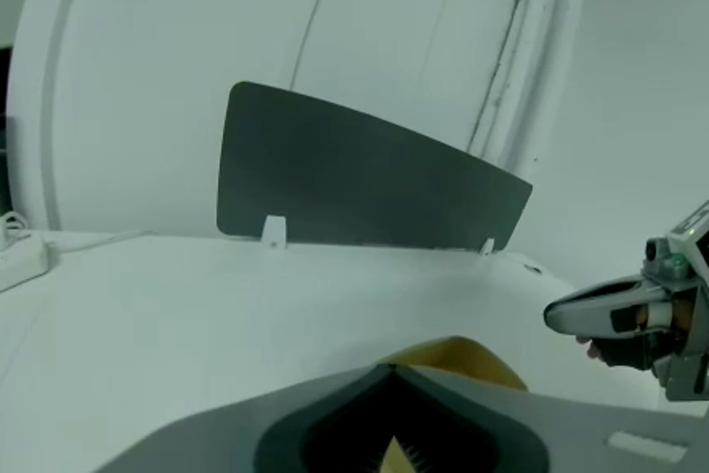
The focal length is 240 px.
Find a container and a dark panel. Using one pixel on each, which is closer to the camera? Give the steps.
Container: pixel (457, 358), depth ~ 25.7 cm
Dark panel: pixel (360, 181), depth ~ 42.1 cm
Compare the depths: 25.7 < 42.1
Closer: container
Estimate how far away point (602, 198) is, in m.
0.651
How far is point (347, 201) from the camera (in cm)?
42.8
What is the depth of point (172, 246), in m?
0.298
